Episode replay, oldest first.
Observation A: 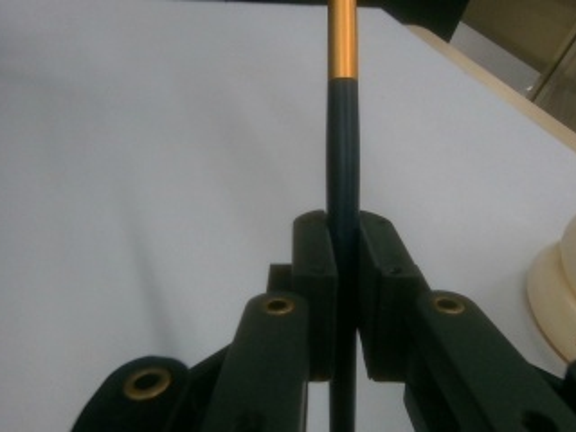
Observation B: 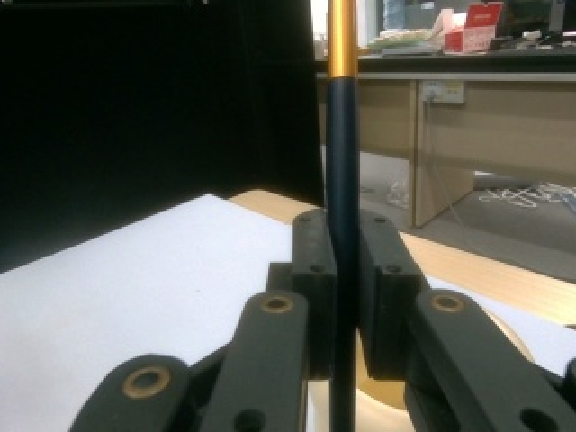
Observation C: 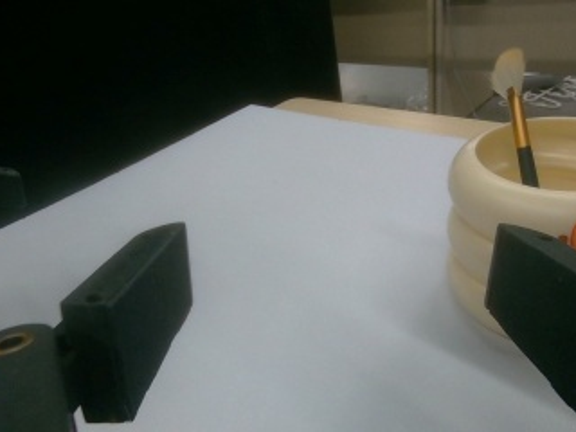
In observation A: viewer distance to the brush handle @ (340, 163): 92 mm
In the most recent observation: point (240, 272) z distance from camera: 322 mm
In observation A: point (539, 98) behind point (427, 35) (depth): 859 mm
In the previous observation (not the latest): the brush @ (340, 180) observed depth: 96 mm
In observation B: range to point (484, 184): 1973 mm
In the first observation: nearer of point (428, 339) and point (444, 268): Point (428, 339)
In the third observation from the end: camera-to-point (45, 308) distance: 183 mm
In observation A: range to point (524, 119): 422 mm
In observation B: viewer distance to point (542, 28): 1700 mm
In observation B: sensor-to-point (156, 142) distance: 1150 mm
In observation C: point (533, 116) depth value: 1664 mm
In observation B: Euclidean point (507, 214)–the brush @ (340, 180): 1932 mm
